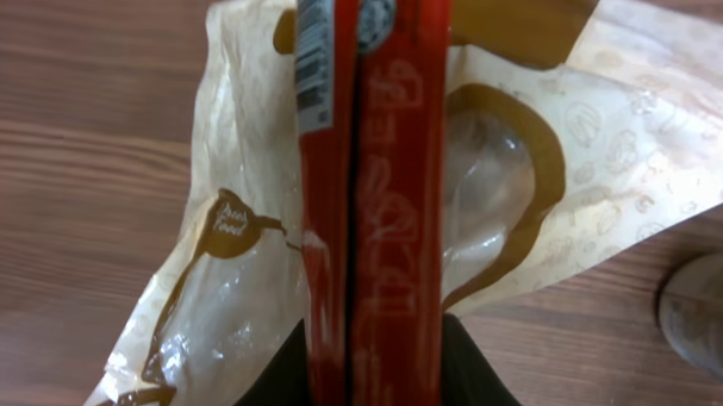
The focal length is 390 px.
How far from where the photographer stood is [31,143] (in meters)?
0.23

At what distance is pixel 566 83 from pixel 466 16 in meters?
0.07

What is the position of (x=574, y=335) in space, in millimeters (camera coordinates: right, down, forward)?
(127, 79, 225)

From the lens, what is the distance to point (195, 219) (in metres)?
0.23

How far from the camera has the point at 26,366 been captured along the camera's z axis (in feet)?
0.81

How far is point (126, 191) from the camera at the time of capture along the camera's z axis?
0.23 meters

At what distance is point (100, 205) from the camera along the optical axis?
23.4cm

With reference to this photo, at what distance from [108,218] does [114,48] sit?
100mm

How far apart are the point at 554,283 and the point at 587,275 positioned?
20 mm

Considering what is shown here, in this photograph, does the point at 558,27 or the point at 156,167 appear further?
the point at 156,167

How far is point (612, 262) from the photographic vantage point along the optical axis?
22.0cm

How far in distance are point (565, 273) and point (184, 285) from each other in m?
0.22

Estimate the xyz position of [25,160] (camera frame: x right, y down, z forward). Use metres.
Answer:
(-0.201, -0.026, 0.234)

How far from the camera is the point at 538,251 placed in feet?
0.71

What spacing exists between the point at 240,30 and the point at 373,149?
0.19 m

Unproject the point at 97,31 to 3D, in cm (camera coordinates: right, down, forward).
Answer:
(-15.3, -9.9, 22.5)

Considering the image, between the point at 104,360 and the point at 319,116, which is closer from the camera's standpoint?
the point at 319,116

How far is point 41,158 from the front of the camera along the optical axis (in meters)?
0.23

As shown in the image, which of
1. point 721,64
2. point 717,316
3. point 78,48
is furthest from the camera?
point 78,48

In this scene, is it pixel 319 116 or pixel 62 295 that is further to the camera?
pixel 62 295

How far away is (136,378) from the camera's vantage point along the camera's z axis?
0.24 m

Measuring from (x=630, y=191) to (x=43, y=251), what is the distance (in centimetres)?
34.6

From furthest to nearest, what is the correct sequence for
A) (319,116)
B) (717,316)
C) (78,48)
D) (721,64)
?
1. (78,48)
2. (721,64)
3. (717,316)
4. (319,116)
